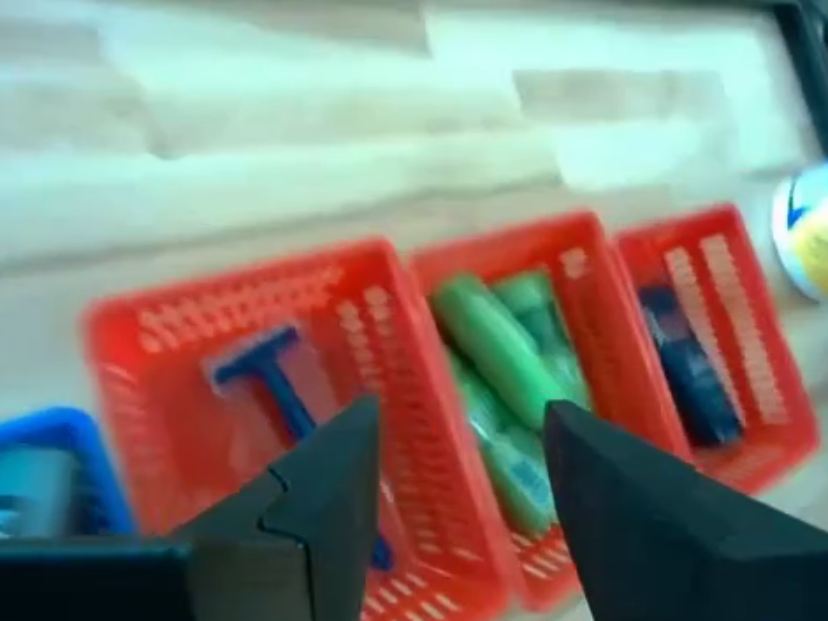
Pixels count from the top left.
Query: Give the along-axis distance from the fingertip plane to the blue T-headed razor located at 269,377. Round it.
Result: 14 cm
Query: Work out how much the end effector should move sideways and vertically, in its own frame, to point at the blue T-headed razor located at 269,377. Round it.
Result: Left by 8 cm, down by 6 cm
